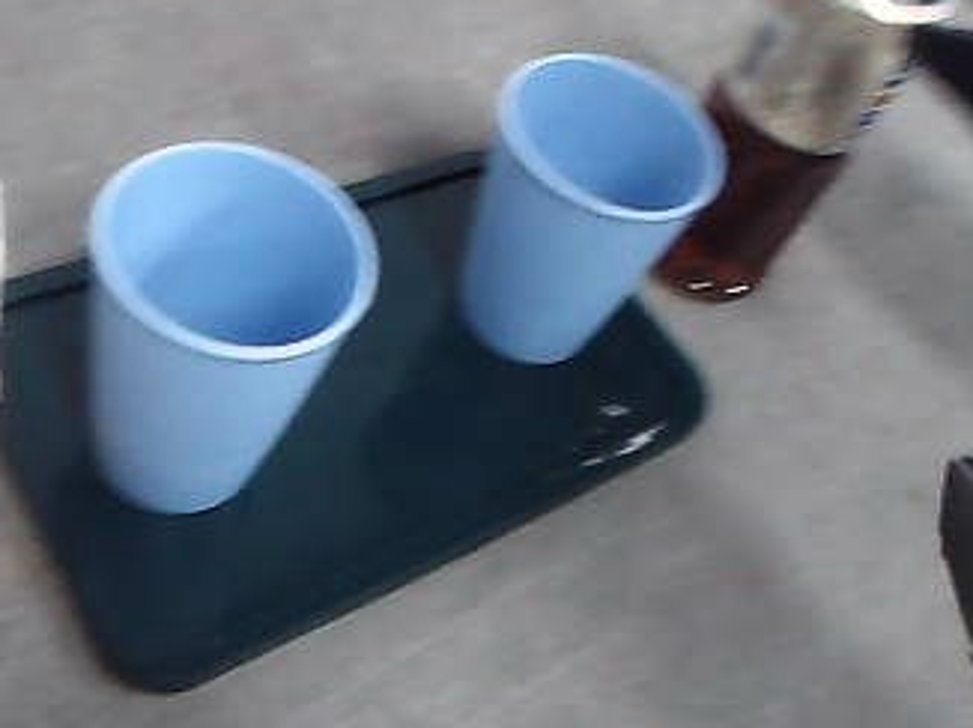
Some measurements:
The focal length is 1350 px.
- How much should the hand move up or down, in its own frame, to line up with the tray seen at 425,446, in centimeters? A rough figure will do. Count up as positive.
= -20
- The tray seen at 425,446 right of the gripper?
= no
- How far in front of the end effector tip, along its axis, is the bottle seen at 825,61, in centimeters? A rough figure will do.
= 38
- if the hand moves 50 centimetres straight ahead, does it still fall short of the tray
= no
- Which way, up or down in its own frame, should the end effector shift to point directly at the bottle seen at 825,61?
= down
